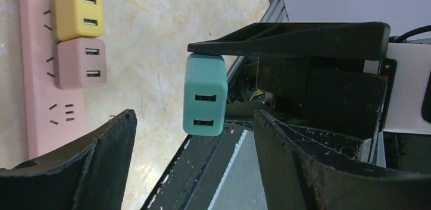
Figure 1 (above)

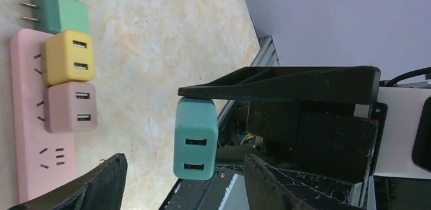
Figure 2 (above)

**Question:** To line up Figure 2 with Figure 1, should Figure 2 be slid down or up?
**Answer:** up

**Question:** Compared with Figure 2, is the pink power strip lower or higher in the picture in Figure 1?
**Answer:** higher

